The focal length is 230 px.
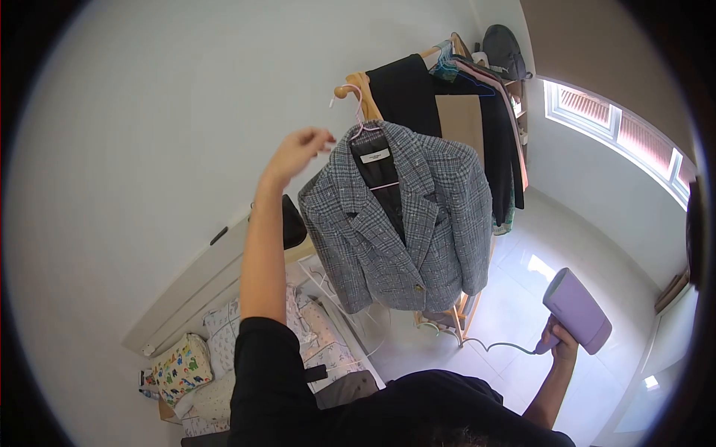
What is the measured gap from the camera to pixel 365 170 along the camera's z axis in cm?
43.7

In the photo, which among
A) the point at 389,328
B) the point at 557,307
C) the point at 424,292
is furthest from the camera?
the point at 389,328

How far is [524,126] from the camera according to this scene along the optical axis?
4.305 feet

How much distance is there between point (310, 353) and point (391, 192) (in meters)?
0.966

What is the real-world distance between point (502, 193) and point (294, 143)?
0.927 metres

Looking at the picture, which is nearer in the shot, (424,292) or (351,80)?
(351,80)

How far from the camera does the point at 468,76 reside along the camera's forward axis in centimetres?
61.6

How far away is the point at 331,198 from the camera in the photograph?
47.0 centimetres

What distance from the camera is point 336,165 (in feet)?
1.356

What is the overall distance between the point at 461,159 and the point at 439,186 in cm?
7.5

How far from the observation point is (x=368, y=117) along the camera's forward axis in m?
0.373

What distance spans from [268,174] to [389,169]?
0.235 meters

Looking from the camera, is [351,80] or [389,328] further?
[389,328]

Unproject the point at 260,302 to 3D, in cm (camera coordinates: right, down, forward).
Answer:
(-14.9, 10.9, 33.2)

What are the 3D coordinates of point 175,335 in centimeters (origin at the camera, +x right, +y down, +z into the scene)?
(-118.3, 67.1, 104.8)

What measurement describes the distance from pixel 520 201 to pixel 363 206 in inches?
35.64

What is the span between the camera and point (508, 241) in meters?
1.729

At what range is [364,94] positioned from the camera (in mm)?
341

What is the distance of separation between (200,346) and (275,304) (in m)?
1.302

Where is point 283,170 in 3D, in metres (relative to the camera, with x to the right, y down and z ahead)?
(-0.124, -0.110, 0.375)

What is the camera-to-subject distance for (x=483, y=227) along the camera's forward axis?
51.8 centimetres

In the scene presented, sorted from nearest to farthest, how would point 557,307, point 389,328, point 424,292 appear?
point 557,307 < point 424,292 < point 389,328
